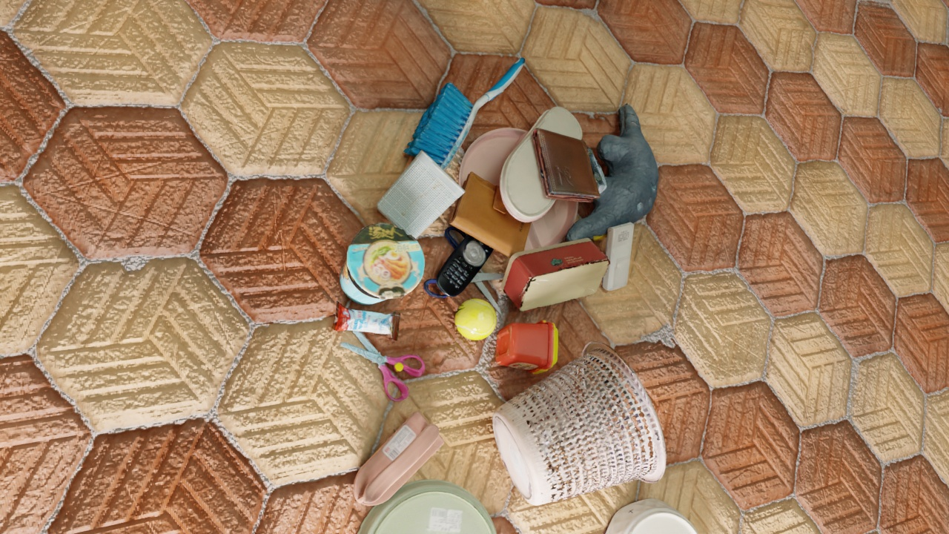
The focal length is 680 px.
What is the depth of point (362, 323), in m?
1.00
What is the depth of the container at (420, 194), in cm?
104.6
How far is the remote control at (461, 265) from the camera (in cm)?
108.9
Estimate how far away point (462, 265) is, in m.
1.10
